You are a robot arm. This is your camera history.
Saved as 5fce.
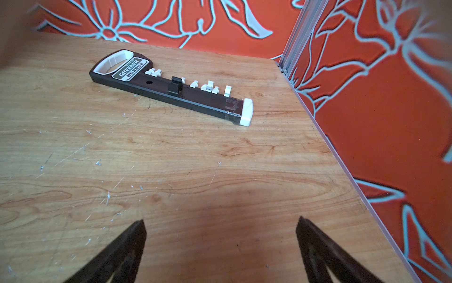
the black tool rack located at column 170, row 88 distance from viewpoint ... 252 mm
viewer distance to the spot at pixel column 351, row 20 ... 294 mm
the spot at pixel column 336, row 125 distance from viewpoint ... 320 mm
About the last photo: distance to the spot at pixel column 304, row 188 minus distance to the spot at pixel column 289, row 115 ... -90 mm
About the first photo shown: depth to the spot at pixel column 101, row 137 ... 200 mm
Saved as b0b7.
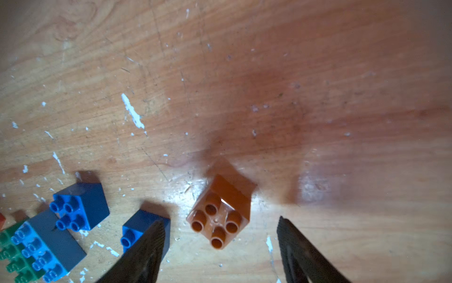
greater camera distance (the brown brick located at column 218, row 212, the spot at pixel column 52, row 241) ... The spot at pixel column 52, row 241
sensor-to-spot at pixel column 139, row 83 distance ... 114 mm
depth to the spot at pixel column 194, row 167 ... 120 mm
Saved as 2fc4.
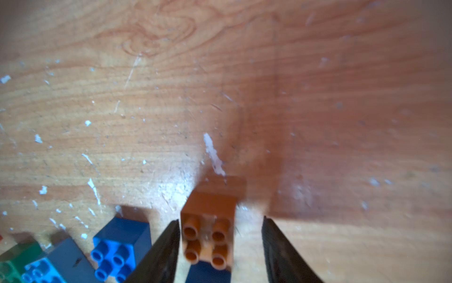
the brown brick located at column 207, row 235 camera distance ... 90 mm
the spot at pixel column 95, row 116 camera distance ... 108 mm
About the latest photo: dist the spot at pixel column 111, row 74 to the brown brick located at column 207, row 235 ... 108 mm
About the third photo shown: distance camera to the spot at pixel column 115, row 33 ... 92 mm
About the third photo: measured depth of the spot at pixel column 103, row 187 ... 122 mm
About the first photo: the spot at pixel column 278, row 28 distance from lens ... 410 mm
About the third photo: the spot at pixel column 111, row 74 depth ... 98 mm
